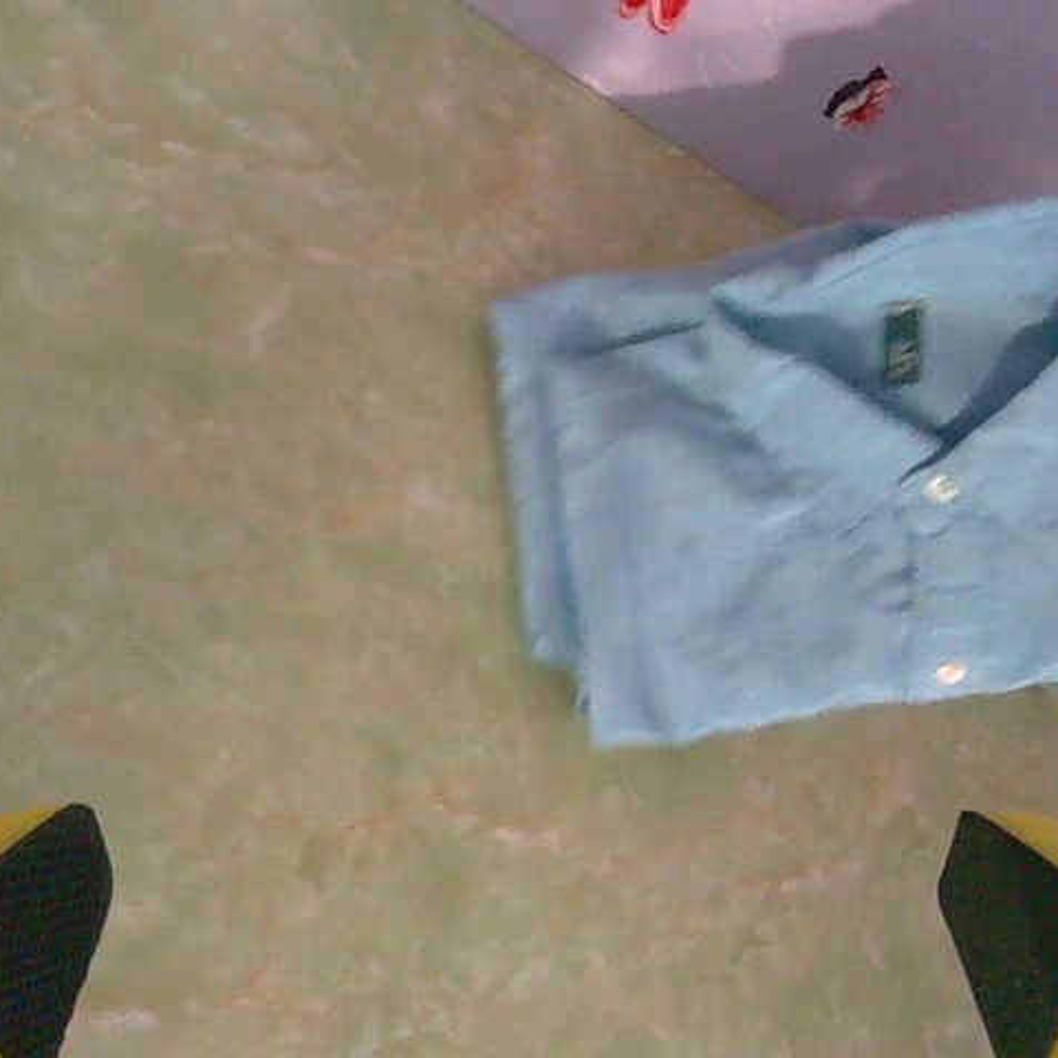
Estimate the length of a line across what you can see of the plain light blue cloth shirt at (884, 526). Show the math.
True size: about 20.3 cm
Edge pixels: (837, 226), (912, 700)
Size in pixels = sqrt((912 - 837)^2 + (700 - 226)^2) = 480 px
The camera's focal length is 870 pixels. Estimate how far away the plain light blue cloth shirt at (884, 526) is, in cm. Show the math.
Distance = focal length * true size / size in pixels = 870 * 20.3 / 480 = 36.8 cm
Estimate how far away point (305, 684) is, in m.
0.328
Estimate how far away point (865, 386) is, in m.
0.351
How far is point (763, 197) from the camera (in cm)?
61.4
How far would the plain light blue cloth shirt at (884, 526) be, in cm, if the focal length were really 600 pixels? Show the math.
Distance = focal length * true size / size in pixels = 600 * 20.3 / 480 = 25.4 cm
